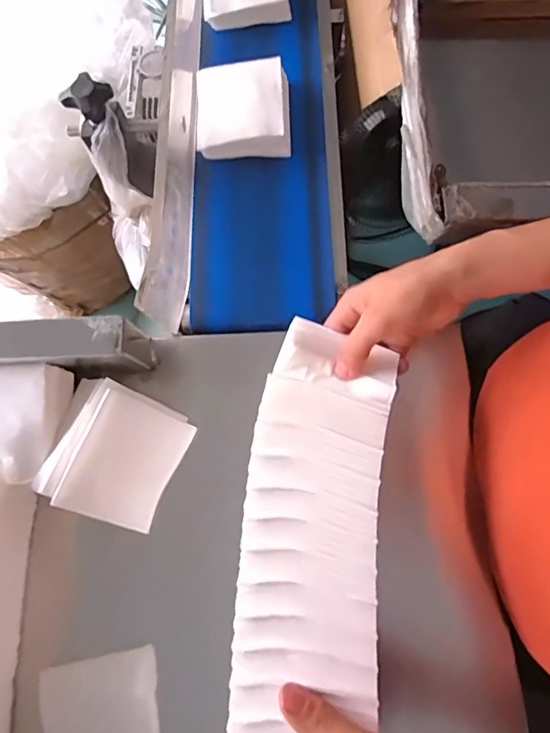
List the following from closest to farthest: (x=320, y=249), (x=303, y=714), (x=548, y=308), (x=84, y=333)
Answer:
1. (x=303, y=714)
2. (x=84, y=333)
3. (x=548, y=308)
4. (x=320, y=249)

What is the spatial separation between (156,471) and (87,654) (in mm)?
152

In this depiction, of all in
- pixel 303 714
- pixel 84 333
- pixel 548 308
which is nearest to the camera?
pixel 303 714

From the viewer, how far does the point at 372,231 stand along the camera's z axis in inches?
50.70

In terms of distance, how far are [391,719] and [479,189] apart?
19.47 inches

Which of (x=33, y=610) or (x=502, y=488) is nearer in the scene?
(x=502, y=488)

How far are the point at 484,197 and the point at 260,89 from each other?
0.256 metres

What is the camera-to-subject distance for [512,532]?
0.417 m

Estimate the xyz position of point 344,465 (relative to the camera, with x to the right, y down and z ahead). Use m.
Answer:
(0.050, 0.066, 0.400)

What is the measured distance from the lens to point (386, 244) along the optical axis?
1303 mm

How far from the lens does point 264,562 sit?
393 mm

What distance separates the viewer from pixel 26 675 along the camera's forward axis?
0.479m

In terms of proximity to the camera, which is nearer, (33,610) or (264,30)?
(33,610)

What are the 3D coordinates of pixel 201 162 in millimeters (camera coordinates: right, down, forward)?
(-80, -227, 530)

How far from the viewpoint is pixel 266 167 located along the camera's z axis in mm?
530

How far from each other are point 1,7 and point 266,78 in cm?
58.6

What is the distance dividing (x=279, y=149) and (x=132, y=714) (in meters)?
0.518

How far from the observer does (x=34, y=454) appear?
0.447 metres

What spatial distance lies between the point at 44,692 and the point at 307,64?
25.80 inches

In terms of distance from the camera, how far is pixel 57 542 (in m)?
0.494

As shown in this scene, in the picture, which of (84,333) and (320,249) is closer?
(84,333)

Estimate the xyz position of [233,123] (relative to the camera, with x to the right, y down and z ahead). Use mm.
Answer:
(-44, -261, 508)

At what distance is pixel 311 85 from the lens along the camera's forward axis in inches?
21.51
